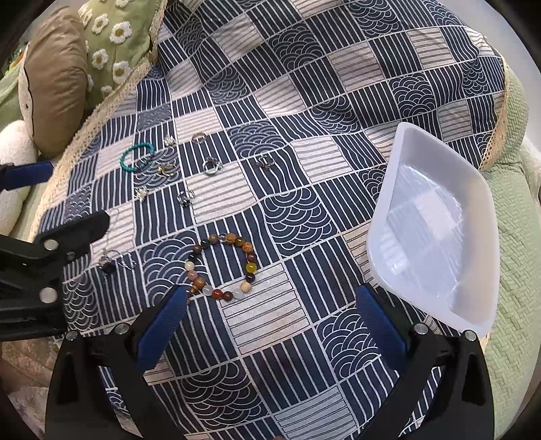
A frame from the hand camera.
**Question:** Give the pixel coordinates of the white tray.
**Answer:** (x=389, y=190)

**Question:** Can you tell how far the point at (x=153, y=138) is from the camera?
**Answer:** 27.6 cm.

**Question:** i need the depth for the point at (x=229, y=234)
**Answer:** 21.0 cm.

